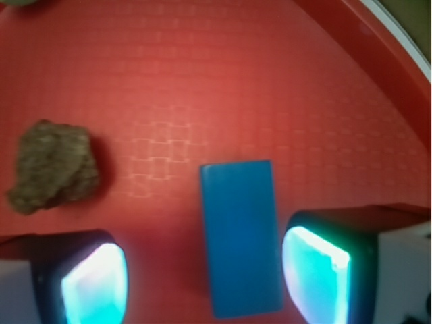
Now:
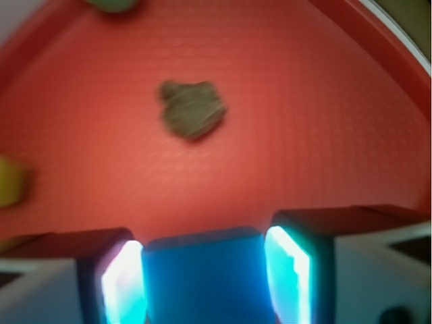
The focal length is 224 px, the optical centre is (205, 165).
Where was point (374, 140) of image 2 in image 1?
[337, 165]
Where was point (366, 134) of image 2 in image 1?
[325, 157]
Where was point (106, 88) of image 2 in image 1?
out of view
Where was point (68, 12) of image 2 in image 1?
out of view
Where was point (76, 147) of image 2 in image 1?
out of view
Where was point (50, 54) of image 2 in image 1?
out of view
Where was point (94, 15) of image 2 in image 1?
out of view
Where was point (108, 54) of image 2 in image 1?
out of view
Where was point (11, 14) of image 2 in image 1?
out of view
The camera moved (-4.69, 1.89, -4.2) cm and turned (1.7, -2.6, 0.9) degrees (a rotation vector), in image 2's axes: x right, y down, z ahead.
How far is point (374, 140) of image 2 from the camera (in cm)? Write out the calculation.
Match in image 1: (337, 165)
Lens distortion: too large to triangulate
Depth by eye ≈ 14.3 cm
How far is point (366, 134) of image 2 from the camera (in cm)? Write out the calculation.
Match in image 1: (325, 157)
Lens distortion: too large to triangulate
Depth by eye ≈ 14.4 cm
